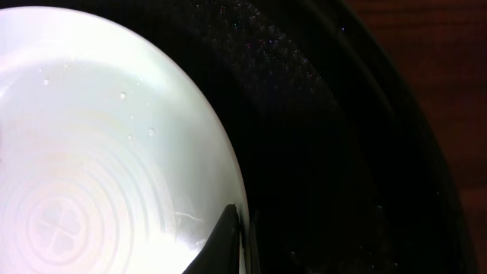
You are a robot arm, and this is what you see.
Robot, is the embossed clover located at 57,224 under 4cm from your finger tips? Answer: no
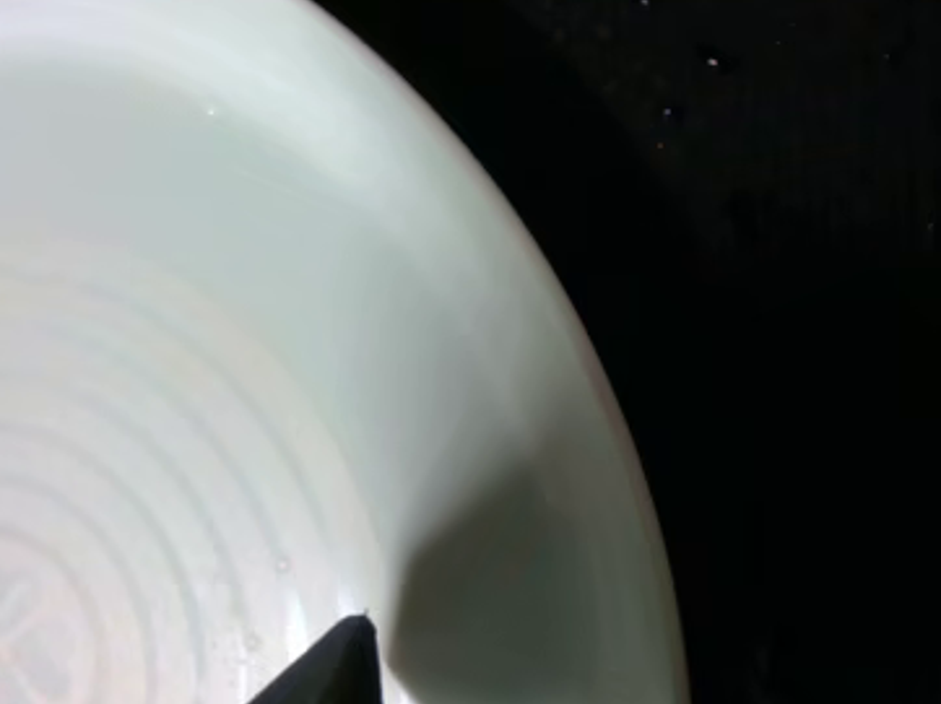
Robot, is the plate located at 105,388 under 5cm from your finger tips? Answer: no
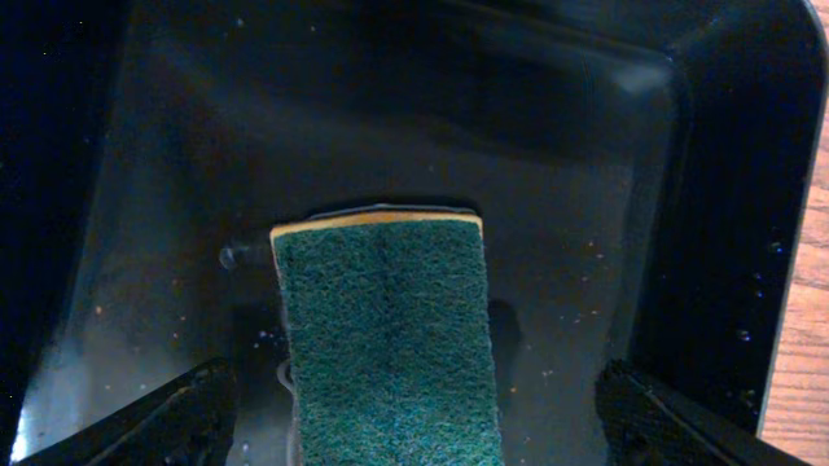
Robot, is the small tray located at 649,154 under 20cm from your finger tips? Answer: yes
